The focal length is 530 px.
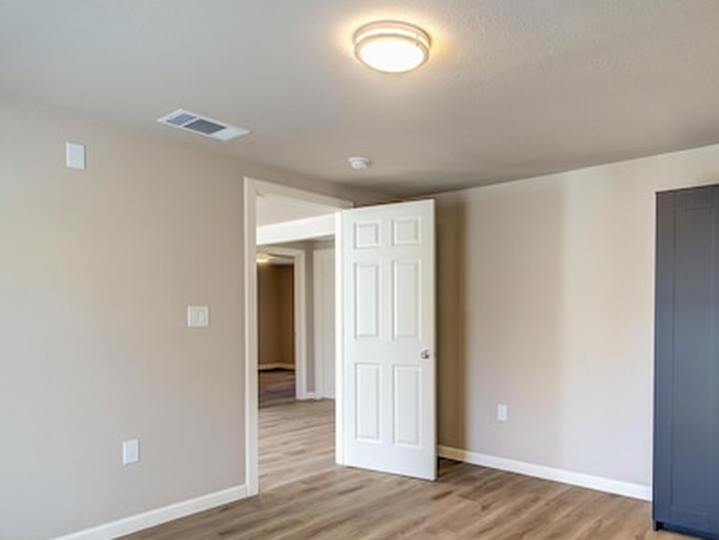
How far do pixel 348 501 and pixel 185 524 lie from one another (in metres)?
1.01

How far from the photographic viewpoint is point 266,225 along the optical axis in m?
7.41

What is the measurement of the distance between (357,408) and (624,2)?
11.3 ft

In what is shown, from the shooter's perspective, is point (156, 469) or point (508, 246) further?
point (508, 246)

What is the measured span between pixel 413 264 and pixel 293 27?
2.33 m

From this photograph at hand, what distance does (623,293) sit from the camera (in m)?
3.48

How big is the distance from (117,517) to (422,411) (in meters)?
2.06

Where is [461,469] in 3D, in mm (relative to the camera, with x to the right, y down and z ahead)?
(846, 1637, 4167)

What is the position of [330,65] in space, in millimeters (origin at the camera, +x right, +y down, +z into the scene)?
(-103, -849, 2341)

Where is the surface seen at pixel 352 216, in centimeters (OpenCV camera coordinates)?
(-3, -43, 450)

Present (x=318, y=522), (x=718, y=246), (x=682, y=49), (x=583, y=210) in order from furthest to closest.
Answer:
(x=583, y=210)
(x=318, y=522)
(x=718, y=246)
(x=682, y=49)

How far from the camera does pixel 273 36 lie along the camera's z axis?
214 cm

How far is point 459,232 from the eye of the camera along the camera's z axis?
4550mm

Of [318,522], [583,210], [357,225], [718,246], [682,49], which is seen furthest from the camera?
[357,225]

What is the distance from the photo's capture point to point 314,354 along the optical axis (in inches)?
318

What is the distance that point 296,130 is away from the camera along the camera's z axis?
3172 millimetres

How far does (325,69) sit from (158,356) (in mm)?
2016

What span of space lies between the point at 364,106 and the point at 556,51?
3.29ft

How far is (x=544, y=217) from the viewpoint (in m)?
3.97

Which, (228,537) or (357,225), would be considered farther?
(357,225)

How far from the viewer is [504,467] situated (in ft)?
13.4

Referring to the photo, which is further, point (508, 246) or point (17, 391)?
point (508, 246)

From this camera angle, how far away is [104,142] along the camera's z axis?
326 cm
